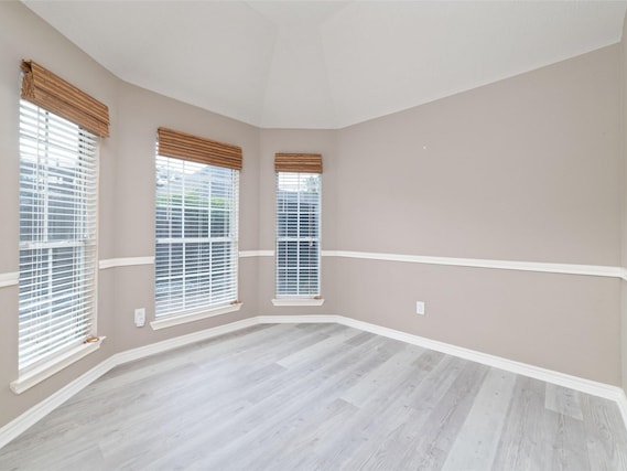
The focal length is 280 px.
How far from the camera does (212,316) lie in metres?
3.00

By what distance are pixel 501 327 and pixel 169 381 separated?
2688 mm

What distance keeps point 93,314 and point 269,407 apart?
1566 mm

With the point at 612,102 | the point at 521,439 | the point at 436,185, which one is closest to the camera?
the point at 521,439

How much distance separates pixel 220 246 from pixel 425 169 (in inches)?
91.5

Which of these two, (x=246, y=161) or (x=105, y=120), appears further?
(x=246, y=161)

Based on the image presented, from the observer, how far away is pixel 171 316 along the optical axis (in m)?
2.72

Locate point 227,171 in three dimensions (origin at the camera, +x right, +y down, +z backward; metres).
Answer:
(-0.97, -0.72, -3.16)

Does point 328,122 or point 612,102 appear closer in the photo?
point 612,102

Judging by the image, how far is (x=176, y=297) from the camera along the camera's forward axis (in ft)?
9.06

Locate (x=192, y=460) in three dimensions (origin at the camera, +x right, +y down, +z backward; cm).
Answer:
(-59, 110, -137)

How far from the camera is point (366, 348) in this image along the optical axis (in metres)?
2.70

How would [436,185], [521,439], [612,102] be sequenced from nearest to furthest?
[521,439] → [612,102] → [436,185]

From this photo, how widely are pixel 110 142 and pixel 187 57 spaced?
988 millimetres

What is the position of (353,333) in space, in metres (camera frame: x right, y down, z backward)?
(0.45, 1.09, -3.08)

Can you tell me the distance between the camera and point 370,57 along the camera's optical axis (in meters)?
2.62

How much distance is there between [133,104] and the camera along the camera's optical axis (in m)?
2.43

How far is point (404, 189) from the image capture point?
9.53 ft

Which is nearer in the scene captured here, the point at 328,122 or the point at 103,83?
the point at 103,83

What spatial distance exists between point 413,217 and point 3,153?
3.01 metres

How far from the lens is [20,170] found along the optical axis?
5.29ft

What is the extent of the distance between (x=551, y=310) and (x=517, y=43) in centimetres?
204

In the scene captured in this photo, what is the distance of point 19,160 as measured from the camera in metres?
1.59
